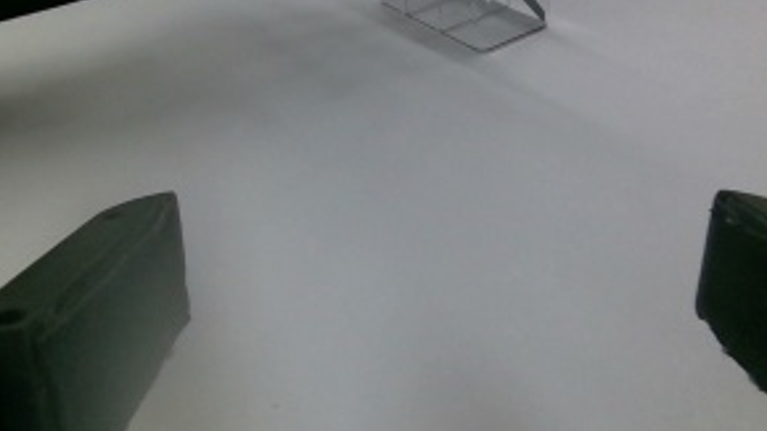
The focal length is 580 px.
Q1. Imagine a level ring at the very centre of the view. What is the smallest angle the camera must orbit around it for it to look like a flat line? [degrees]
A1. 41

